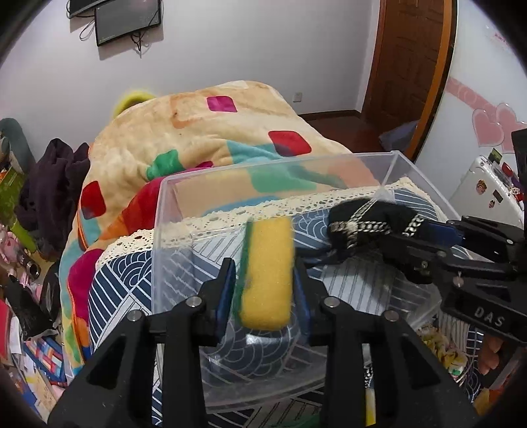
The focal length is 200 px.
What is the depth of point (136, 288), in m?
0.15
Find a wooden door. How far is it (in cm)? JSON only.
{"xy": [405, 66], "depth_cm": 108.3}
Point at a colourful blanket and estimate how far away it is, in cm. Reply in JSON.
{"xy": [211, 138], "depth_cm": 41.0}
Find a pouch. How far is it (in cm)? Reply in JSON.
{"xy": [366, 224], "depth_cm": 13.9}
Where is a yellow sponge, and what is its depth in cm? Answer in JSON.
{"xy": [268, 273], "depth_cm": 9.8}
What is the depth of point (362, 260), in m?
0.18
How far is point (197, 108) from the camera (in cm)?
49.9
